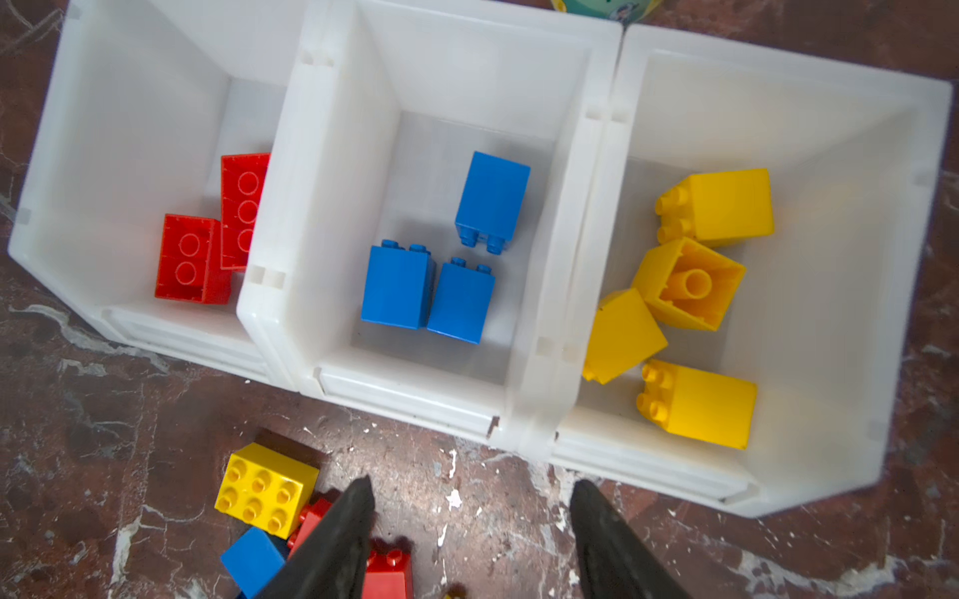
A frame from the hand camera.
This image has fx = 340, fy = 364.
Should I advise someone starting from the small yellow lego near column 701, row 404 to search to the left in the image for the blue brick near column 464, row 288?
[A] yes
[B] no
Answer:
[A] yes
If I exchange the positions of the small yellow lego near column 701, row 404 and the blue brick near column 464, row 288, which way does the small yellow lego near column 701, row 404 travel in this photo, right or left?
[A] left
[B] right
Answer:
[A] left
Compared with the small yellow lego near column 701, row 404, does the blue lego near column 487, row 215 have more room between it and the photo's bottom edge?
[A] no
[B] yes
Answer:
[B] yes
